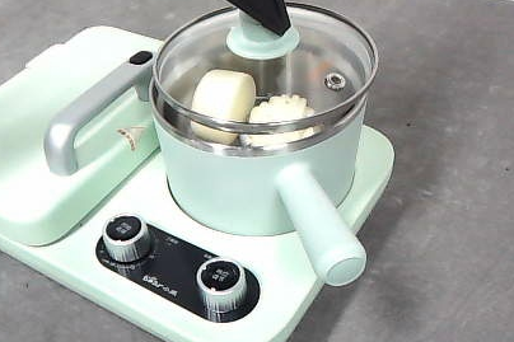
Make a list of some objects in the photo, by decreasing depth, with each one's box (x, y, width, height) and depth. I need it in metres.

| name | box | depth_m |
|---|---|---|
| cream cylindrical food | [191, 69, 65, 76] | 0.429 |
| mint green pot | [150, 5, 228, 280] | 0.386 |

